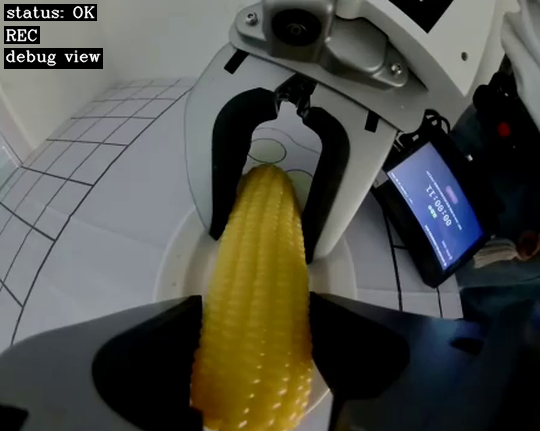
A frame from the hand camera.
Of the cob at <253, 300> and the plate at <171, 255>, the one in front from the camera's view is the cob.
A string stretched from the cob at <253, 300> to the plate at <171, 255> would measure 65 millimetres.
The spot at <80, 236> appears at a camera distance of 107 millimetres.
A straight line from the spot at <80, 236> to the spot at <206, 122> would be 144 millimetres long.
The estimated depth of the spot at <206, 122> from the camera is 81 millimetres.
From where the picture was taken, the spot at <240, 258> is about 83 millimetres away.
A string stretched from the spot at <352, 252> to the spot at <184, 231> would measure 127 millimetres.
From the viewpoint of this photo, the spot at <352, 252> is 140 millimetres away.
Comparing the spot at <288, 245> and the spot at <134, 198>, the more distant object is the spot at <134, 198>.
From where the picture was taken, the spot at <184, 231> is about 115 millimetres away.
